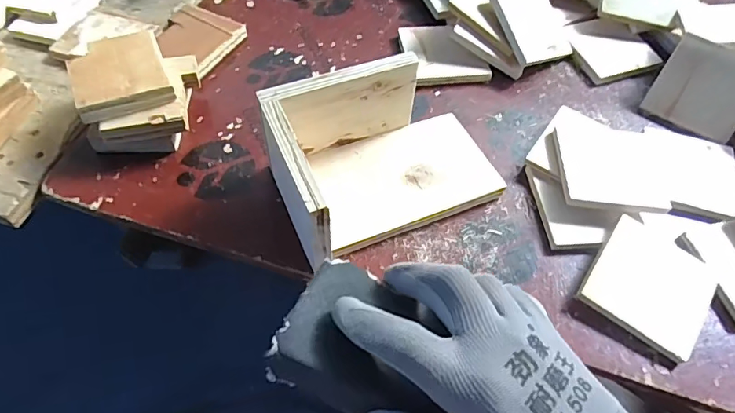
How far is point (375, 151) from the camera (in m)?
0.379
